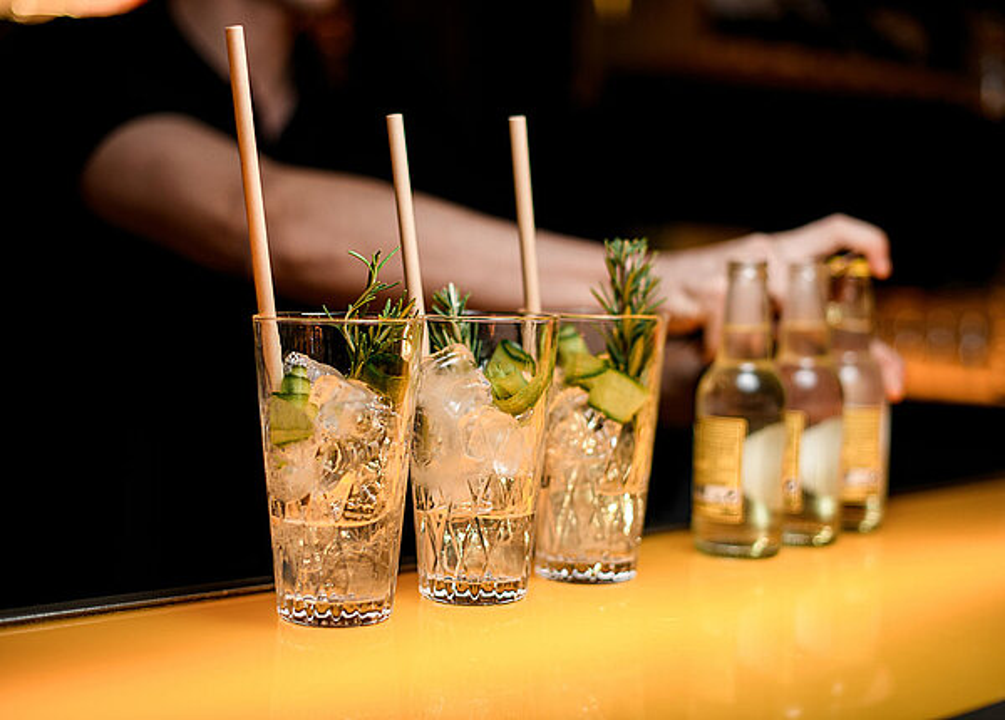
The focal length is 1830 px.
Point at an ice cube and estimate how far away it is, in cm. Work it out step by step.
Location: (453, 385)
Opposite edges: (444, 422), (461, 345)
Apparent span = √((461 − 444)² + (422 − 345)²) = 79 px
True span ≈ 4.0 cm
Distance = focal length × true span ÷ apparent span = 1830 × 4.0 ÷ 79 = 92.7 cm
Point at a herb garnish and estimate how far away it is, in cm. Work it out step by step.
Location: (630, 302)
Opposite edges: (628, 240), (633, 377)
Apparent span = √((633 − 628)² + (377 − 240)²) = 137 px
True span ≈ 7.8 cm
Distance = focal length × true span ÷ apparent span = 1830 × 7.8 ÷ 137 = 104.2 cm
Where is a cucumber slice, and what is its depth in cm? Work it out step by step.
Location: (508, 369)
Opposite edges: (501, 397), (513, 342)
Apparent span = √((513 − 501)² + (397 − 342)²) = 56 px
True span ≈ 2.9 cm
Distance = focal length × true span ÷ apparent span = 1830 × 2.9 ÷ 56 = 94.8 cm
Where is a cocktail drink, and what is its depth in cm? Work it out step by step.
Location: (335, 461)
Opposite edges: (332, 625), (339, 317)
Apparent span = √((339 − 332)² + (625 − 317)²) = 308 px
True span ≈ 14.9 cm
Distance = focal length × true span ÷ apparent span = 1830 × 14.9 ÷ 308 = 88.5 cm
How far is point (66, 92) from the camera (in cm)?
100.4
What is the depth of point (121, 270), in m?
1.032
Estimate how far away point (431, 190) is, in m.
1.163
